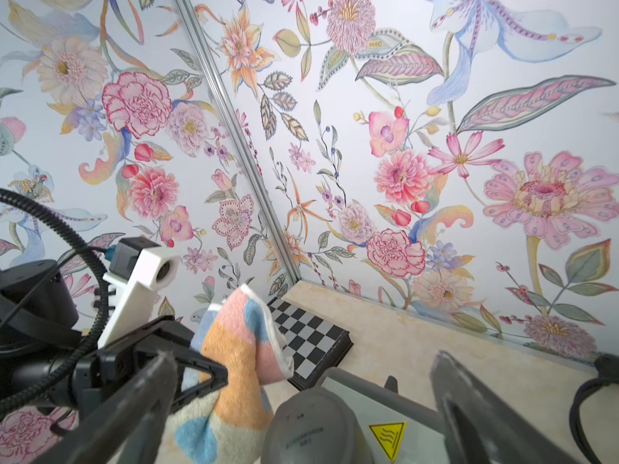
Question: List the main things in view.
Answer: Robot arm with black gripper, multicoloured cloth, checkered board, grey robot base, floral wall panels, black cables

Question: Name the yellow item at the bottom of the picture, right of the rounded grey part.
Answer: A warning label

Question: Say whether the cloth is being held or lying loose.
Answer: The cloth is being held in the black gripper.

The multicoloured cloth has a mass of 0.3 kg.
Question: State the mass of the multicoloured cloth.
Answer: 0.3 kg

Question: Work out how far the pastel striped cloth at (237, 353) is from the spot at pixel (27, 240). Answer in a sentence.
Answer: The pastel striped cloth at (237, 353) and the spot at pixel (27, 240) are 64.6cm apart.

